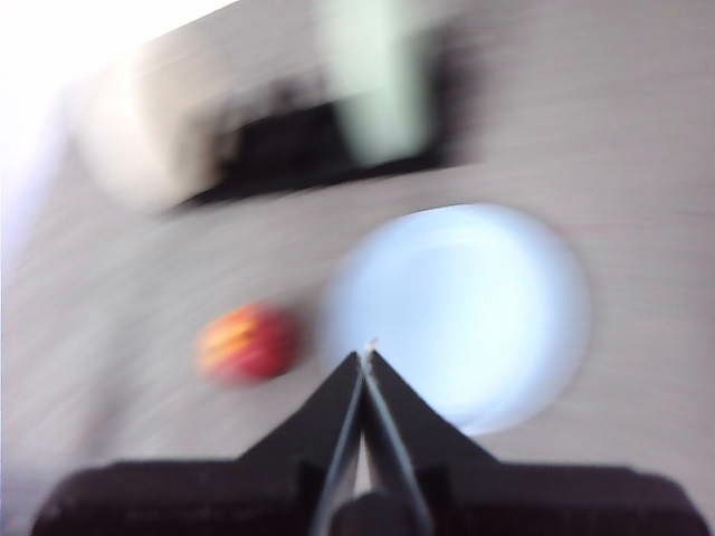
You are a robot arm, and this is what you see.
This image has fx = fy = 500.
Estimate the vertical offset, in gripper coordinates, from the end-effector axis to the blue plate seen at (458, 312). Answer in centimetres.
down: 12.1 centimetres
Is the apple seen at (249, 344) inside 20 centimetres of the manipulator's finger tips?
no
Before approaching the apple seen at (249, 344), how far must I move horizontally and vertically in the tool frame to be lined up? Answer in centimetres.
left: 10.3 centimetres and down: 15.6 centimetres
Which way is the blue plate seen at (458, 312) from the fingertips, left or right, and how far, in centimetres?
right: 8.0 centimetres
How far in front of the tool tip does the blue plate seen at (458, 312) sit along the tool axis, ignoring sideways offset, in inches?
10.8 inches
